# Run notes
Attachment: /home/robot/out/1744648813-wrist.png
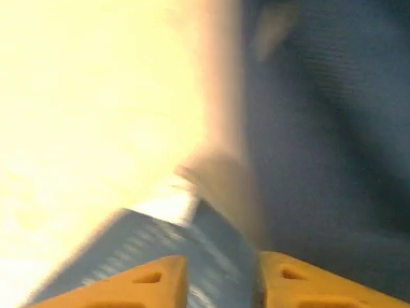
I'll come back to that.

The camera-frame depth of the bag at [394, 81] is 15 cm.
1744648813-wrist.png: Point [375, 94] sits 15 cm from the camera.
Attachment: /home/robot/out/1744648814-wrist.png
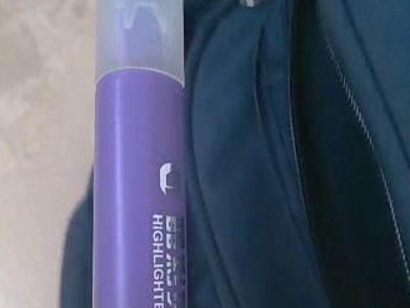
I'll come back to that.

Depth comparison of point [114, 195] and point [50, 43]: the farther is point [50, 43].
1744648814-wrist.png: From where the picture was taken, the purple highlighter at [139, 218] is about 7 cm away.
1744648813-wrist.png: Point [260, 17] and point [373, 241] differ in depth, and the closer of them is point [373, 241].
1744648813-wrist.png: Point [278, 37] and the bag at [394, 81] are 5 cm apart.
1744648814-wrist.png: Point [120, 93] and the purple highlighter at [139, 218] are 2 cm apart.
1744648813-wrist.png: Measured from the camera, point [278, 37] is 17 cm away.
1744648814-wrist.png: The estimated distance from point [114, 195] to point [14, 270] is 20 cm.
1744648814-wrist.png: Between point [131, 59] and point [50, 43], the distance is 24 cm.
